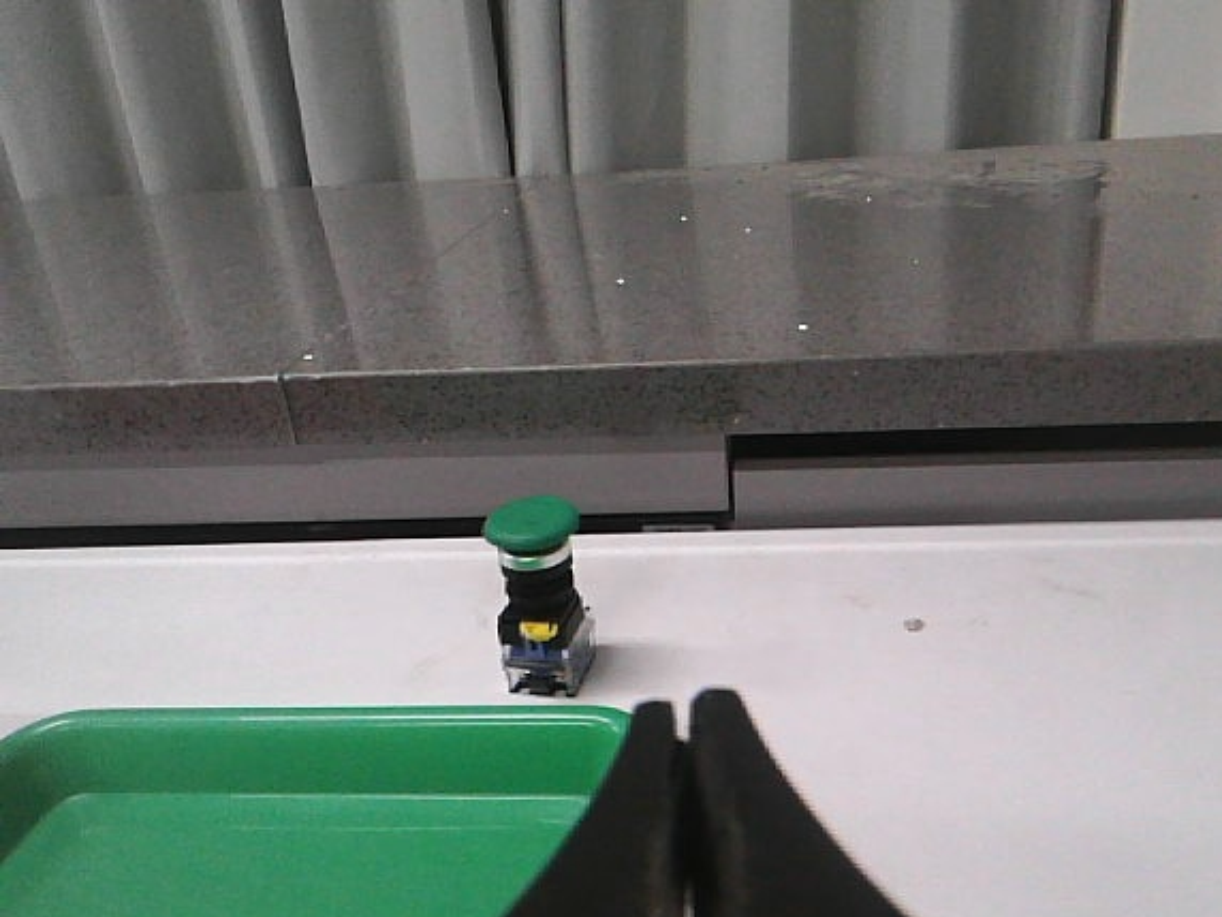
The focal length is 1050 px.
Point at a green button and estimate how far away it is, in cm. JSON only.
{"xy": [535, 524], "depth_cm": 41.7}
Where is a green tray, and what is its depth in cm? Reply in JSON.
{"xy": [210, 864], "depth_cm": 36.7}
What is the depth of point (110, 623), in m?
0.521
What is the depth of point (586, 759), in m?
0.383
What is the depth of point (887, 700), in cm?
42.3
